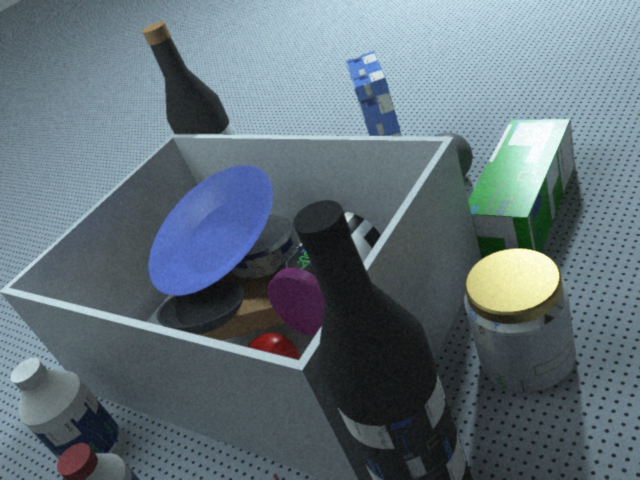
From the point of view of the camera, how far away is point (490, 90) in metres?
1.043

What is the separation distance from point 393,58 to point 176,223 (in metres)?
0.653

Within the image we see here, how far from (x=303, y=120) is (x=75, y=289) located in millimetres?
550

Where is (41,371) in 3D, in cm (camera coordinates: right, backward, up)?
(-26.6, -63.0, -12.6)

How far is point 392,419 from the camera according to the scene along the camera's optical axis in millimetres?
435

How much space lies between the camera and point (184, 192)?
893 millimetres

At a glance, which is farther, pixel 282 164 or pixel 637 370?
pixel 282 164

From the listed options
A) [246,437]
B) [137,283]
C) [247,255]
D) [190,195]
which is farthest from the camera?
[137,283]

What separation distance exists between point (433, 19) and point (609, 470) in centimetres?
103.2

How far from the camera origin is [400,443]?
451 millimetres

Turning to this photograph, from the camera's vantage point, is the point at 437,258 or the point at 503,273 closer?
the point at 503,273

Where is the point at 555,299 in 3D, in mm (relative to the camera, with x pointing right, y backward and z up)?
(194, -544, -49)

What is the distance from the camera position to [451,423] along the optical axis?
0.484 m

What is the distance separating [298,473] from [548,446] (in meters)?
0.224

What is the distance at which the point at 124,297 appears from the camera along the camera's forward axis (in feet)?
2.713

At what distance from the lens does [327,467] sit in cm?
57.3

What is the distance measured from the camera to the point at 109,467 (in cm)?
56.3

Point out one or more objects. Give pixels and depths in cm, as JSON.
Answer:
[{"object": "plate", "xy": [210, 230], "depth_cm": 75.4}, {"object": "bottle", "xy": [377, 361], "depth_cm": 41.3}]
